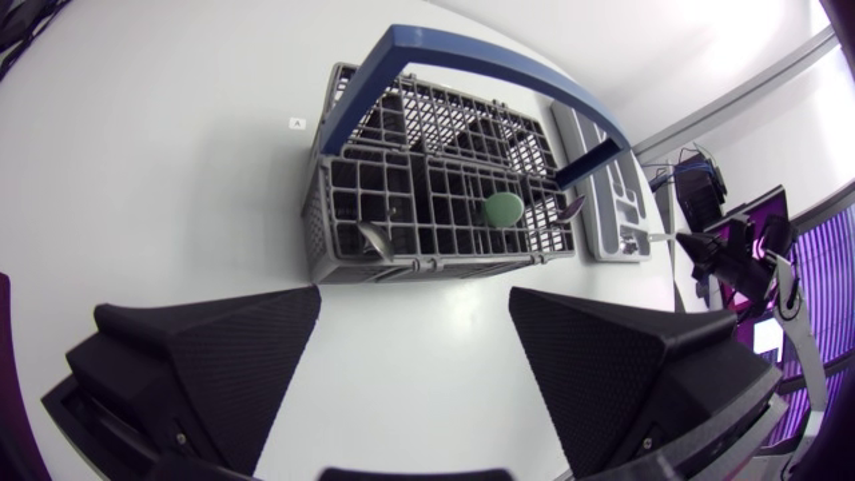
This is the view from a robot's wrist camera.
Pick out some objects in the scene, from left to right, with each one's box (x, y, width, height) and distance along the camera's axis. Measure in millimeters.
gray dishwasher cutlery basket: [302, 40, 272, 243]; 191 mm
metal spoon: [357, 220, 37, 42]; 144 mm
green spoon: [484, 192, 41, 36]; 192 mm
metal spoon: [550, 195, 35, 29]; 232 mm

